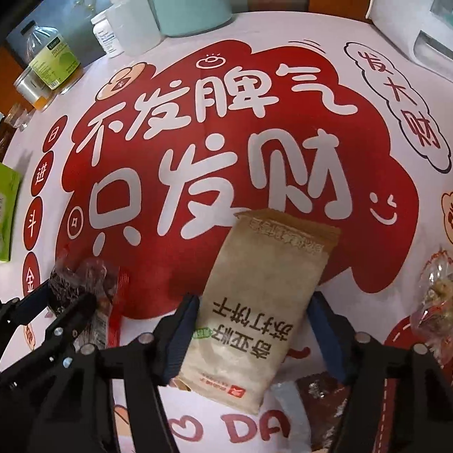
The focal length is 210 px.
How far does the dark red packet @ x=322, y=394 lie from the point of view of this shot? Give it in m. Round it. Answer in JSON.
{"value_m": 0.10}
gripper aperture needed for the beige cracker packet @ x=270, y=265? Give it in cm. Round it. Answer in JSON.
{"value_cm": 6}
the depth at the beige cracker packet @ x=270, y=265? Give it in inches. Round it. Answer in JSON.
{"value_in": 5}
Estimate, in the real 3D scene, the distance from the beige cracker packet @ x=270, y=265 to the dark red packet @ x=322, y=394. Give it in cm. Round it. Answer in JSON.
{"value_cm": 9}
